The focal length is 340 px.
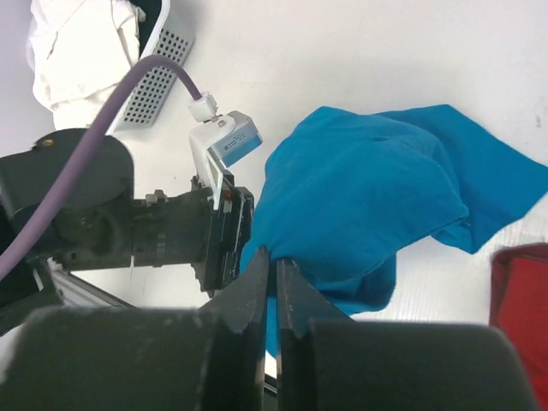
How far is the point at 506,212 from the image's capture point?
0.359m

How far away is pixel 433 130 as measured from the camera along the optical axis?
1.286ft

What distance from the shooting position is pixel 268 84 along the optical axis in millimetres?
510

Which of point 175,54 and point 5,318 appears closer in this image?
point 5,318

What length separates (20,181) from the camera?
0.177 m

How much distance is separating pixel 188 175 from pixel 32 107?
427mm

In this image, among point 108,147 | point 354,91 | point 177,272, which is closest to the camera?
point 108,147

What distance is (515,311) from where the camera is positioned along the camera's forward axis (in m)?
0.340

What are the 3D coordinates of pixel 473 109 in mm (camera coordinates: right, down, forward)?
(228, -116, 380)

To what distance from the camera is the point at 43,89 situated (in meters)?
0.578

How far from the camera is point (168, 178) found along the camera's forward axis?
2.022 ft

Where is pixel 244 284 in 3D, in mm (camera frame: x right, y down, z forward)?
(-9, 21, 96)

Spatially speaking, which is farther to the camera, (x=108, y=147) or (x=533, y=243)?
(x=533, y=243)

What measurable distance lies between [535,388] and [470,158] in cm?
24.2

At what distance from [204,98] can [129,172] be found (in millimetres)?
99

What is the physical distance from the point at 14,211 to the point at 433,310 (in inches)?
16.47

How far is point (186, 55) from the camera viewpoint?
0.579 meters
